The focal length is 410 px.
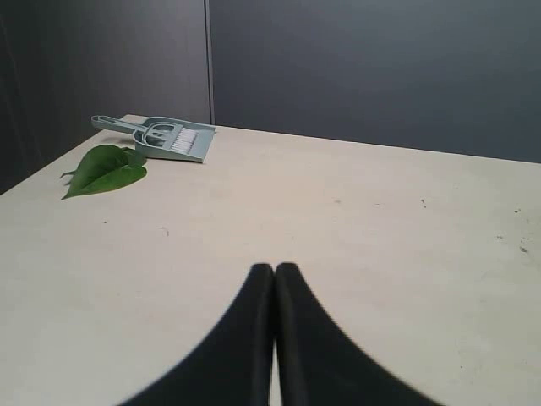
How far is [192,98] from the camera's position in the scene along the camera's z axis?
105.0 centimetres

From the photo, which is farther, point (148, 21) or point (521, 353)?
point (148, 21)

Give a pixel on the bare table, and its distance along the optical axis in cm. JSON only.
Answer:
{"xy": [380, 229], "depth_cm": 47.3}

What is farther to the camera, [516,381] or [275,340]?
[516,381]

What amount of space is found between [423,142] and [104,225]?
74.0cm

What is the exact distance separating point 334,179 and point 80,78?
2.758 feet

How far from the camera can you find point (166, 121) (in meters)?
0.69

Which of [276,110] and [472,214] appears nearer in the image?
[472,214]

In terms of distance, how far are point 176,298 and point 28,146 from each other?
1156 millimetres

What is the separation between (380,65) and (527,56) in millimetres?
274

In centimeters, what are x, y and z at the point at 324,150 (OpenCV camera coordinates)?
(8.5, -5.2, 64.9)

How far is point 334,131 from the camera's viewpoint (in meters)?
1.00

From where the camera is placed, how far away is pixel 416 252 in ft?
1.44

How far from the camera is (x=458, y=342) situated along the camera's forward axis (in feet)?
1.12

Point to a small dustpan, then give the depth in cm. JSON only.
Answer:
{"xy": [173, 139], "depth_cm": 63.4}

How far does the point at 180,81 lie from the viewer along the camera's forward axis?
103.5 cm

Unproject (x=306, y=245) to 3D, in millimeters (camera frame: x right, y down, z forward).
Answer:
(39, 65, 443)

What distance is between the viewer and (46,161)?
51.39 inches

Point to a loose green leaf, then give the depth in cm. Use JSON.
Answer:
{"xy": [106, 169], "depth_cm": 55.1}

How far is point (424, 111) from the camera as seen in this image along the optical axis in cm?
91.8
